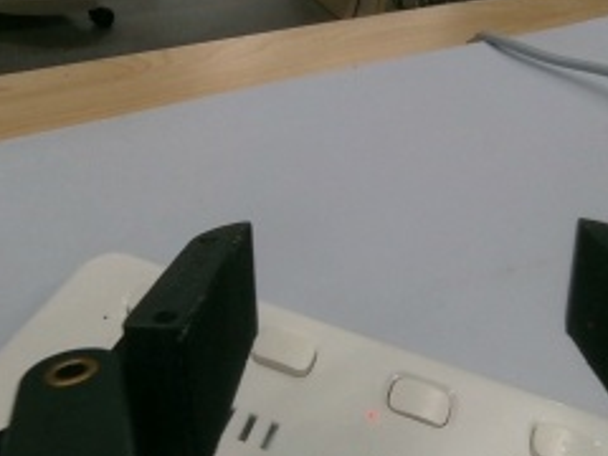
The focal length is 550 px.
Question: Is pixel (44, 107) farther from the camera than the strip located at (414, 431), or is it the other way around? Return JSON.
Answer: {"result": "pixel (44, 107)"}

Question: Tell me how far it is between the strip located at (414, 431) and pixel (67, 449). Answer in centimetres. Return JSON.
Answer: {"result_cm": 11.3}

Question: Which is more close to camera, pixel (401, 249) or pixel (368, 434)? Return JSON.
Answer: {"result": "pixel (368, 434)"}

